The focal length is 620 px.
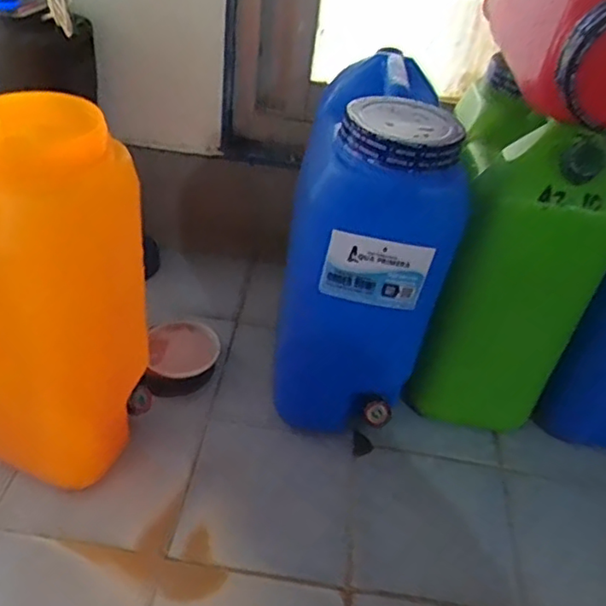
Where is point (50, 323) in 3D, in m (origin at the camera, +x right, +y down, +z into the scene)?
(-0.220, 0.017, 0.544)

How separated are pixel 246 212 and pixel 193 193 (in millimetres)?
97

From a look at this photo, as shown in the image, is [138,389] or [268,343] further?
[268,343]

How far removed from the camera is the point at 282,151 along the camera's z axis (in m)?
1.03

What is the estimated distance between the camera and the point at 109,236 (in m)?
0.56

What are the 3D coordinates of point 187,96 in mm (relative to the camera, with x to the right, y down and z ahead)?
(-176, -314, 949)

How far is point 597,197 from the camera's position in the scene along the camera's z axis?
2.080ft

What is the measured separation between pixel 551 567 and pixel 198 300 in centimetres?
64.3

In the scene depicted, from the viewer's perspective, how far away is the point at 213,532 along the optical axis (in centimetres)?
70.6

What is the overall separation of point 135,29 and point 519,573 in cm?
87.7

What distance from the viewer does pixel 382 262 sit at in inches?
24.98

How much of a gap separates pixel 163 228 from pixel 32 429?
21.16 inches

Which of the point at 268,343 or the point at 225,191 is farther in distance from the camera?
the point at 225,191

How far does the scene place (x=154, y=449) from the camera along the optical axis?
791 millimetres

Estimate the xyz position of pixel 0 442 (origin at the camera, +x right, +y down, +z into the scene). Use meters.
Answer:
(-0.324, 0.149, 0.669)

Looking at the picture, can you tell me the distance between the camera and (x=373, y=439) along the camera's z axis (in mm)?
826

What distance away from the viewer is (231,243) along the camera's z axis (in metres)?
1.08

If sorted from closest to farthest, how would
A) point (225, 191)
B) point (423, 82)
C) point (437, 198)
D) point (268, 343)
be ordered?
point (437, 198)
point (423, 82)
point (268, 343)
point (225, 191)

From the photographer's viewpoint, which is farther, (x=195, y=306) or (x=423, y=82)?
(x=195, y=306)

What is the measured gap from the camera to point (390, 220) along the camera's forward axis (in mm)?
615

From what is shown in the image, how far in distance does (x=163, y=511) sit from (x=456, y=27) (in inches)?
29.82

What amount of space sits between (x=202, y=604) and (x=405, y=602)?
8.49 inches

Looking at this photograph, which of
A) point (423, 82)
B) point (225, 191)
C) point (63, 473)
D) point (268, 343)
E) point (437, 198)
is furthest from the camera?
point (225, 191)
